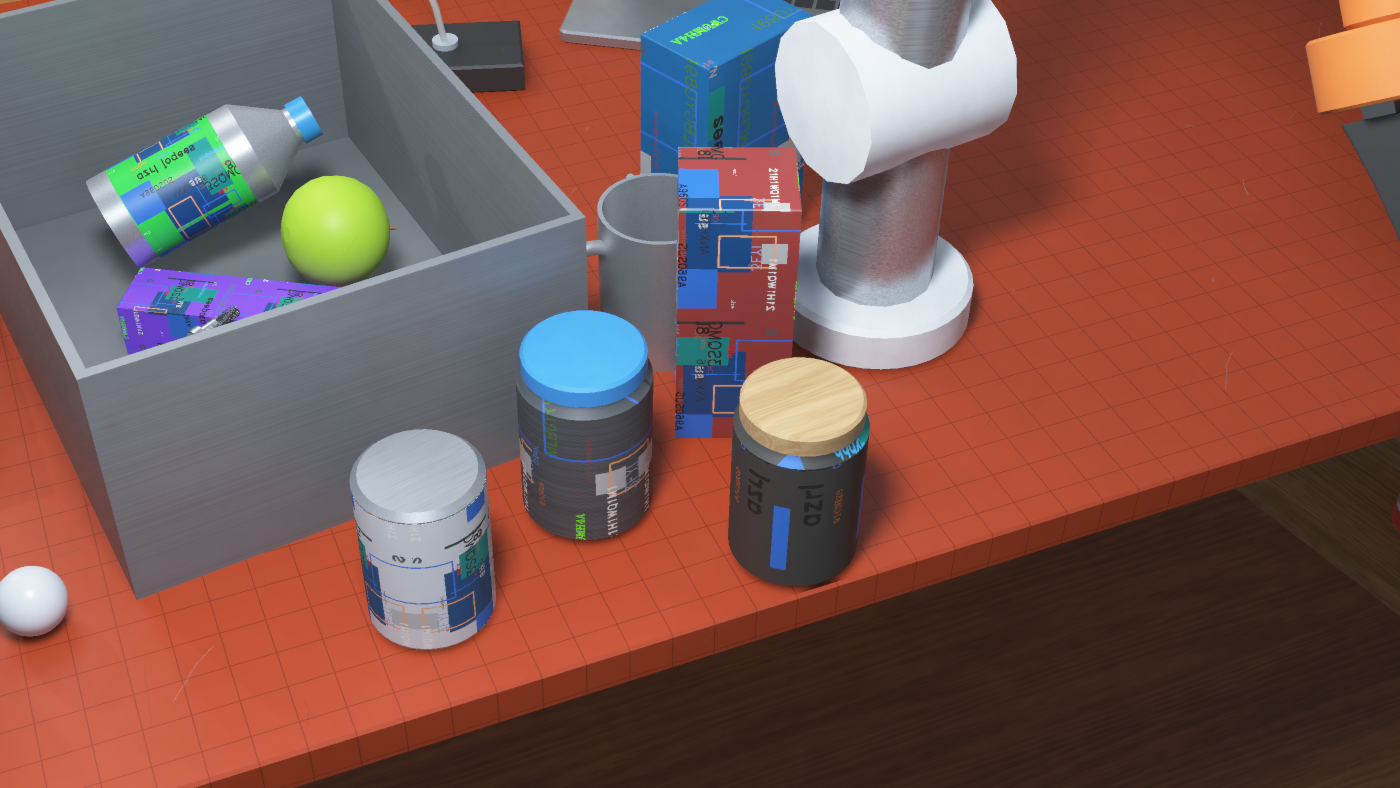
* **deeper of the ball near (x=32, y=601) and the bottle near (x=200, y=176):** the bottle
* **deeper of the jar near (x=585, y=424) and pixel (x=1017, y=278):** pixel (x=1017, y=278)
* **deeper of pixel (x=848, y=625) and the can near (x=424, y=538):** pixel (x=848, y=625)
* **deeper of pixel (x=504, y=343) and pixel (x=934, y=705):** pixel (x=934, y=705)
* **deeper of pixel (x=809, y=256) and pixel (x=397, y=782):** pixel (x=397, y=782)
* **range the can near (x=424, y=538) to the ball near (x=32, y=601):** 0.23 m
